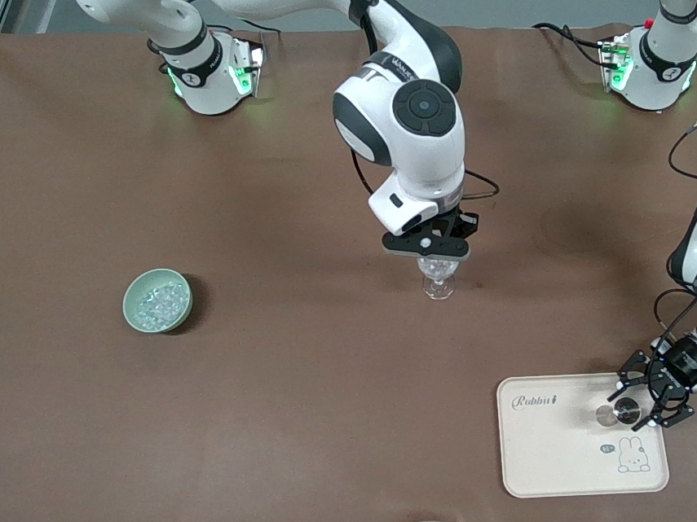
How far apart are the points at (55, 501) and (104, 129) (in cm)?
82.8
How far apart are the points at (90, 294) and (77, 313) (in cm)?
4.7
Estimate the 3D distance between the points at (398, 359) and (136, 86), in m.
0.96
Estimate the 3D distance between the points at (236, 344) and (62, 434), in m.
0.36
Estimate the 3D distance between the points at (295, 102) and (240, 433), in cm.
77.9
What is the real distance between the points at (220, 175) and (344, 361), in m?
0.54
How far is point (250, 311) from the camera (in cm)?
112.2
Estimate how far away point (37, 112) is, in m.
1.31
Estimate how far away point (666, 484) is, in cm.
97.9
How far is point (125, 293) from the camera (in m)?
1.10
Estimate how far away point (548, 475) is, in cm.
99.3
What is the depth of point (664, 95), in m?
1.24
